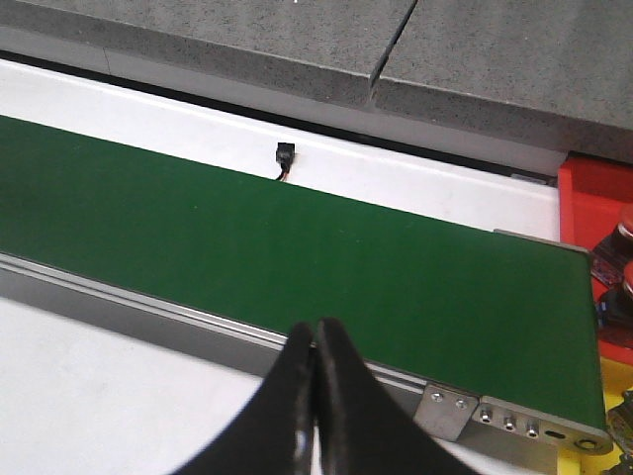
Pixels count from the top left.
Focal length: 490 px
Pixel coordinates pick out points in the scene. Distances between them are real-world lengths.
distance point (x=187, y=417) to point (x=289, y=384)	31.2 centimeters
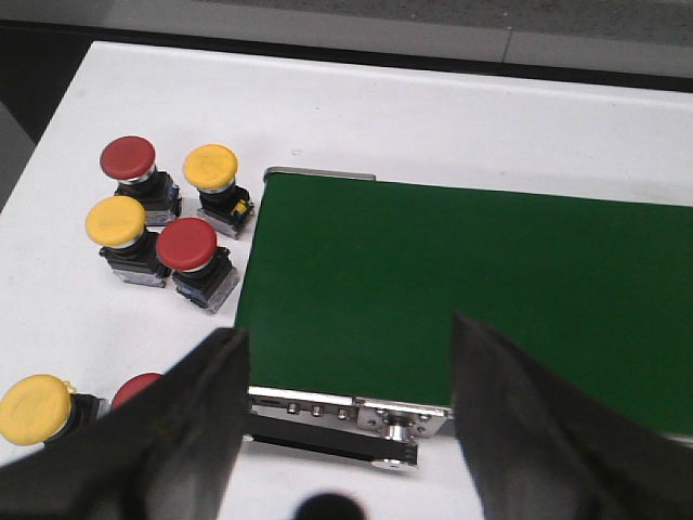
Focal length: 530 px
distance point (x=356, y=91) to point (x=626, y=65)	24.6 centimeters
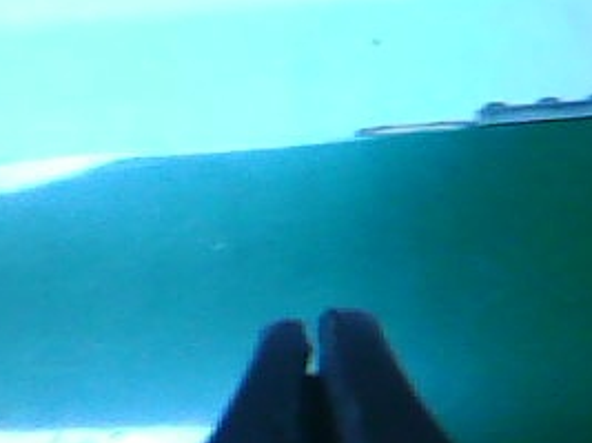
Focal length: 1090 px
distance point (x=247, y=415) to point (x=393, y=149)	20.2 centimeters
